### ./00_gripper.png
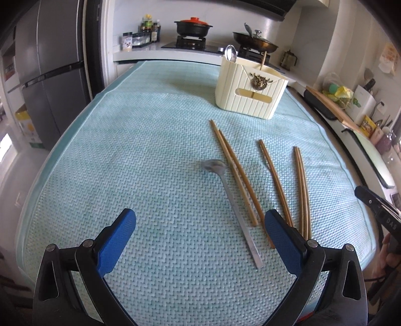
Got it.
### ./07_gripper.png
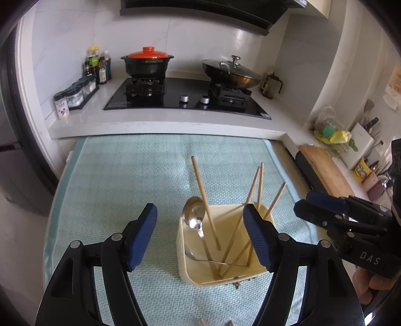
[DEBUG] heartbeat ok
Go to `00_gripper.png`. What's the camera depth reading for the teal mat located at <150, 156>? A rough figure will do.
239 mm

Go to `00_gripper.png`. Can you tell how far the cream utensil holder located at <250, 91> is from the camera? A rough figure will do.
319 mm

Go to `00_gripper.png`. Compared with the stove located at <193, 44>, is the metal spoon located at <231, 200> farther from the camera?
no

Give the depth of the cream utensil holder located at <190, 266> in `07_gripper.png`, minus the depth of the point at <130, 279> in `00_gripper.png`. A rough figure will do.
149 mm

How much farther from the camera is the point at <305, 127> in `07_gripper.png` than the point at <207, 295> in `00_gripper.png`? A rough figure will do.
600 mm

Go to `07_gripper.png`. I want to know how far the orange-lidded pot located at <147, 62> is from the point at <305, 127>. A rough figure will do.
878 mm

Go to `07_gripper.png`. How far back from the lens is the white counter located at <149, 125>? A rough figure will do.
490 mm

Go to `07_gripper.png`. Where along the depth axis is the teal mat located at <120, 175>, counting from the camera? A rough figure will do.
390 mm

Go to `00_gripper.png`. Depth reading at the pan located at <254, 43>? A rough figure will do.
668 mm

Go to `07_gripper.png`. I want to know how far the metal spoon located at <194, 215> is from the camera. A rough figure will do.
219 mm

